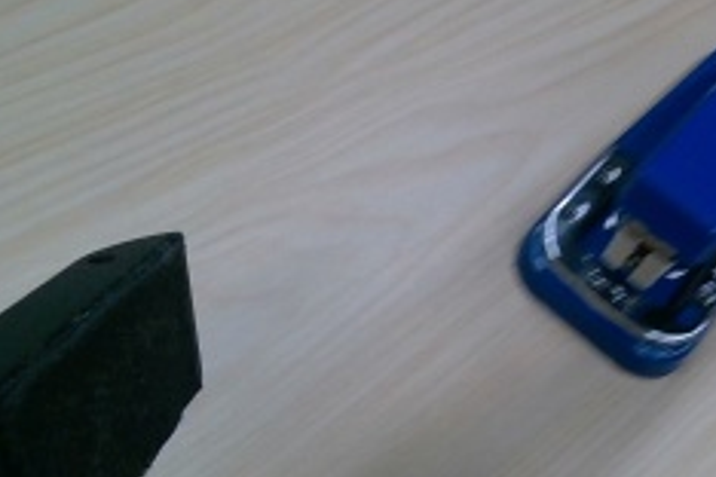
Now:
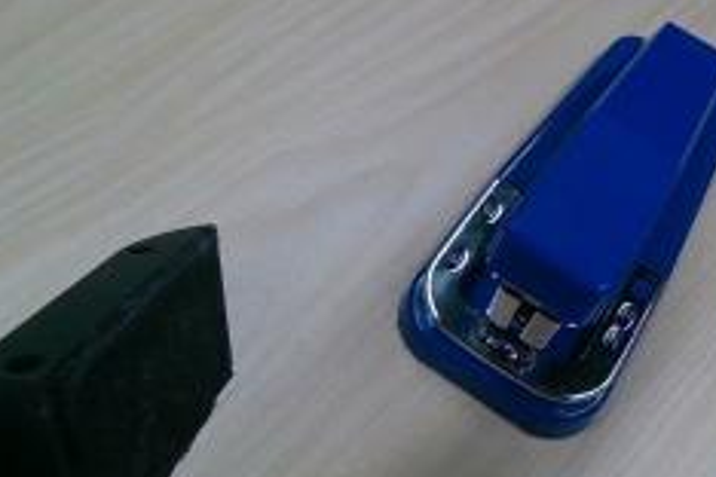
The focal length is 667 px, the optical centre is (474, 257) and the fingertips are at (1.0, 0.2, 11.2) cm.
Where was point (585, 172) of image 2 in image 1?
[708, 136]
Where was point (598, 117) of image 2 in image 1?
[715, 99]
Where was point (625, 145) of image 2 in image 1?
out of view
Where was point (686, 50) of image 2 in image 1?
out of view
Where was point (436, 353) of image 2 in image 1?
[548, 289]
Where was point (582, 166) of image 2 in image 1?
[705, 131]
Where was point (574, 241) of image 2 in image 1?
[697, 188]
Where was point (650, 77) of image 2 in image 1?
out of view
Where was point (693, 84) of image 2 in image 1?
out of view
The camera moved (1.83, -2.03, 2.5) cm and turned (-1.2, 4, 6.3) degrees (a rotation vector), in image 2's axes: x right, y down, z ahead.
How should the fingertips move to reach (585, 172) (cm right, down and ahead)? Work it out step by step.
In image 1: (708, 136)
Lens distortion: small
With the camera's turn undone = (708, 136) rotated by (1.2, -4, -6.3) degrees = (643, 102)
Parallax in y = 102 - 172 = -70 px
Pixels from centre = 102 - 257 = -155 px
Depth = (focal length * move down - pixels from centre * move ahead) / parallax = (667 * (-2.03) - (-155) * 2.5) / (-70) = (-1354.01 - (-387.5)) / (-70) = -966.51 / (-70) = 13.8 cm
Right of the camera = (x - centre x) * depth / focal length = (585 - 474) * 13.8 / 667 = 2.3 cm
Down from the camera = (y - centre y) * depth / focal length = (172 - 257) * 13.8 / 667 = -1.8 cm
Offset = (right, down, depth) - fingertips = (2.3, -1.8, 13.8) - (1.0, 0.2, 11.2) = (1.3, -2.0, 2.6) cm
Would the fingertips close on that exact spot? no
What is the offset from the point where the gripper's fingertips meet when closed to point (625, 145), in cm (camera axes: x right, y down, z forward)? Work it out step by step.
In image 1: out of view, so can't triangulate
Estimated depth ≈ 14.1 cm
Right of the camera = (x - centre x) * depth / focal length = (625 - 474) * 14.1 / 667 = 3.2 cm
Down from the camera = (y - centre y) * depth / focal length = (145 - 257) * 14.1 / 667 = -2.4 cm
Offset = (right, down, depth) - fingertips = (3.2, -2.4, 14.1) - (1.0, 0.2, 11.2) = (2.2, -2.6, 2.9) cm
Would the fingertips close on that exact spot? no
